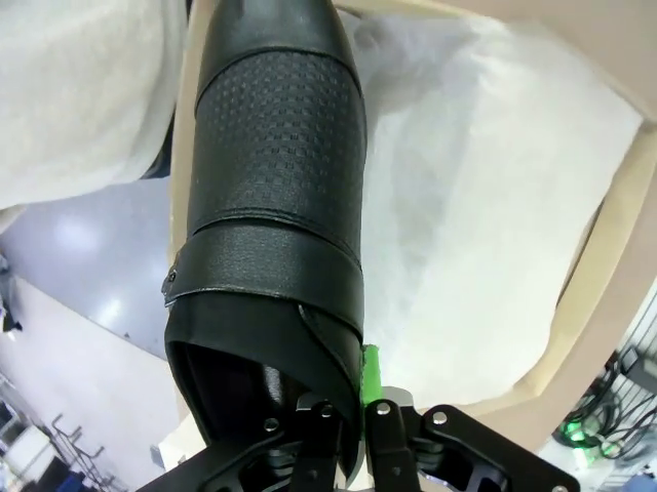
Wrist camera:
Which is closer to where the photo was taken from, pixel (84, 416) or pixel (502, 332)?
Answer: Pixel (502, 332).
What's the range from the camera to pixel (136, 333)?
Answer: 80.8in.
What's the length of the vector from pixel (136, 333) to pixel (345, 273)?
Answer: 91.3in.
I'm trying to tell which is farther from the camera, pixel (323, 82) or pixel (55, 87).
Answer: Pixel (55, 87).
If I'm looking through this camera, how far away is pixel (345, 273)?
Answer: 4.5in.
